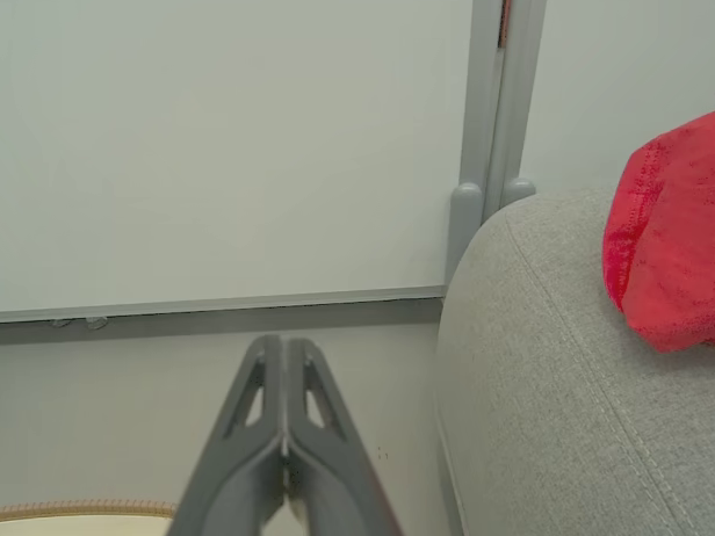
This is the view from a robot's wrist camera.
how far is it the point at (474, 142) to the point at (544, 340)
Options: 933 millimetres | 439 millimetres
439 millimetres
Work out how far the point at (593, 66) is from the camera's viewpoint.
Options: 732 millimetres | 250 millimetres | 428 millimetres | 146 millimetres
732 millimetres
The point at (544, 340): less than 900 millimetres from camera?
Options: No | Yes
Yes
does the point at (677, 28) exceed 1700 millimetres in distance from the camera
Options: No | Yes
No
How much distance separates the camera from the point at (474, 142)?
Options: 3530 millimetres | 1645 millimetres | 357 millimetres | 767 millimetres
767 millimetres
